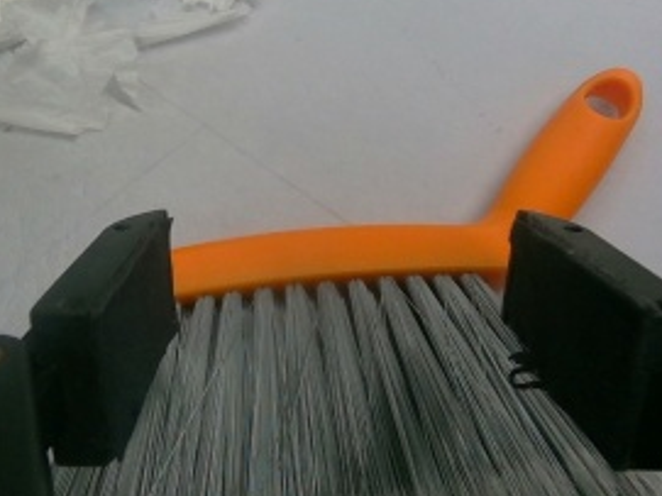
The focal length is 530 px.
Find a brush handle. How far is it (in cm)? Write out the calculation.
Pixel: (565, 162)
Endpoints: (540, 135), (599, 178)
Size in pixels = √((599 - 540)² + (178 - 135)²) = 73 px
True size ≈ 2.4 cm
Depth = focal length × true size / size in pixels = 530 × 2.4 / 73 = 17.4 cm
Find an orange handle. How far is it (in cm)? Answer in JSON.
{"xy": [277, 260], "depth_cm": 13.8}
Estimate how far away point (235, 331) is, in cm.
12.0
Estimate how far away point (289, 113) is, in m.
0.194
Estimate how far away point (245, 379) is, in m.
0.112
